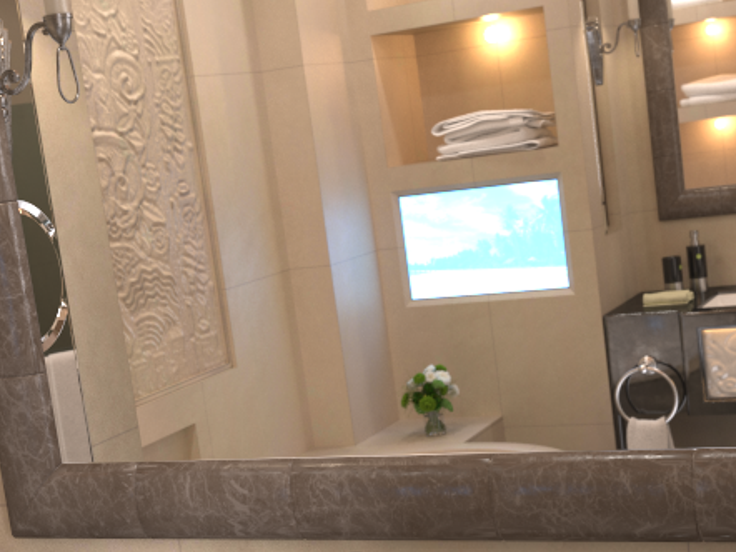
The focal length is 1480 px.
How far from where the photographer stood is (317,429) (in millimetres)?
1713

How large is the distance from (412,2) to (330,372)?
1.39 feet

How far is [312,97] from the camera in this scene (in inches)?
65.0

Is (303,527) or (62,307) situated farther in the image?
(62,307)

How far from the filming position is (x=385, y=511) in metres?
1.67

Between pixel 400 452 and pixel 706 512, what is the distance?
13.7 inches

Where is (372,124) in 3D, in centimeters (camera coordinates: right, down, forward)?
(0, -16, 163)

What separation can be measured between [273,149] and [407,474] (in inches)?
15.6

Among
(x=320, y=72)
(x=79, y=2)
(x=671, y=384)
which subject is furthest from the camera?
(x=79, y=2)

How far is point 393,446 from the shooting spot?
1.67 metres

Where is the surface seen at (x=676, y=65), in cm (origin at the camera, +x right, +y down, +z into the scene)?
(30, -20, 148)

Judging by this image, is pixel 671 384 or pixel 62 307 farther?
pixel 62 307

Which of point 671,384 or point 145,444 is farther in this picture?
point 145,444

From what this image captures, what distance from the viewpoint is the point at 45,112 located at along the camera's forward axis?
1.80 metres

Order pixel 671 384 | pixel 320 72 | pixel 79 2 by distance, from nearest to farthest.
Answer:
pixel 671 384
pixel 320 72
pixel 79 2

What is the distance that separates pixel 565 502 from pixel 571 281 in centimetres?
24

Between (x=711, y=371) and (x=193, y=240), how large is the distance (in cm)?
62

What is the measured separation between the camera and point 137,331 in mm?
1796

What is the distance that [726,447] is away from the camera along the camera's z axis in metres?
1.52

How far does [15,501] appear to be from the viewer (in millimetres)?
1892

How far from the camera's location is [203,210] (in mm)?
1732

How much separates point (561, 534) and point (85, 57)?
0.79 meters

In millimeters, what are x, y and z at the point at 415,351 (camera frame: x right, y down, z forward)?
(52, 84, 1645)
